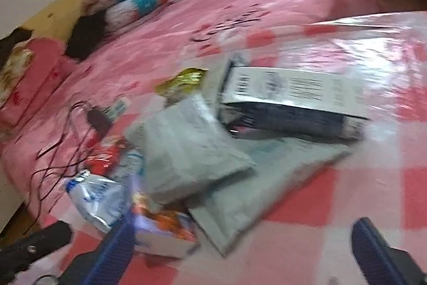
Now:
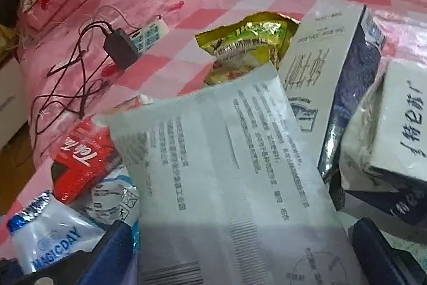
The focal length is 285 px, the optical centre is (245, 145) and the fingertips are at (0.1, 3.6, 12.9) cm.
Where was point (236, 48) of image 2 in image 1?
[174, 89]
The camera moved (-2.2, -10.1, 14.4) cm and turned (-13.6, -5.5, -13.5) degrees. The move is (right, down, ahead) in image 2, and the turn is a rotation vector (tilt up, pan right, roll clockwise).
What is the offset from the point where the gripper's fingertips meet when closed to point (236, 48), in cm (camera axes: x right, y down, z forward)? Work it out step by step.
In image 1: (174, 89)
Lens distortion: small
Corrected for the turn = (174, 89) rotated by (13.6, 5.5, 13.5) degrees = (222, 3)
Parallax in y = 3 − 48 = -45 px
Pixels from centre = 3 − 145 = -142 px
Depth = (focal length × move down − pixels from centre × move ahead) ÷ parallax = (285 × (-10.1) − (-142) × 14.4) ÷ (-45) = (-2878.5 − (-2044.8)) ÷ (-45) = -833.7 ÷ (-45) = 18.5 cm
Right of the camera ≈ -0.7 cm
Down from the camera ≈ -6.5 cm
From the fingertips = (right, down, depth) − fingertips = (-0.7, -6.5, 18.5) − (0.1, 3.6, 12.9) = (-0.8, -10.1, 5.6) cm
Between the fingers? no
